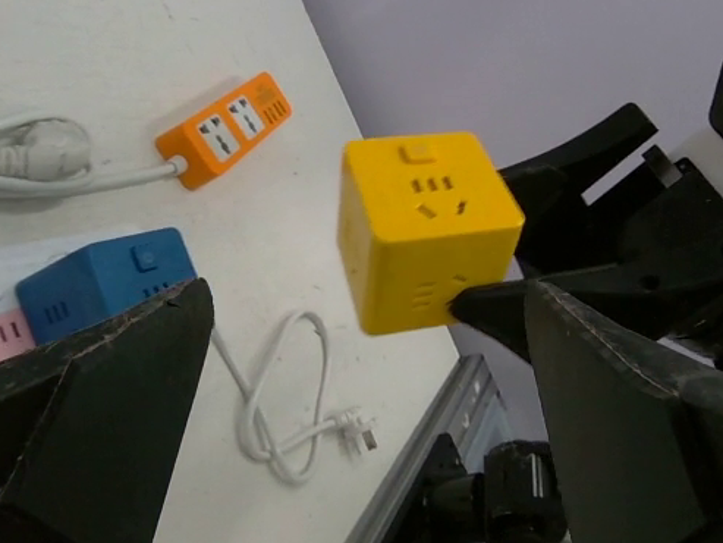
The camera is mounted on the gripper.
Query: Suppose we store range-from-camera for the blue cube plug and the orange power strip. Which gets the minimum of the two ranges, the blue cube plug or the orange power strip?
Result: the blue cube plug
Query: If the photo is rotated 180 degrees, on which side of the blue cube plug does the yellow cube at x=431, y=222 appear, right or left?
Result: left
Query: In an image editor, if I drag the gripper horizontally until it overlaps the blue cube plug, which direction, right or left, do I drag?
Result: left
Query: Would `dist(the orange power strip) < dist(the blue cube plug)` evaluate to true, with dist measured from the camera?
Result: no
Query: Would the left arm have the shorter reach to the orange power strip, if arms stood at the photo's left and right edges?
Result: yes
Query: If someone looked at this image through the back of the sheet, on which side of the yellow cube at x=431, y=222 would they see the orange power strip, left or right?
Result: right
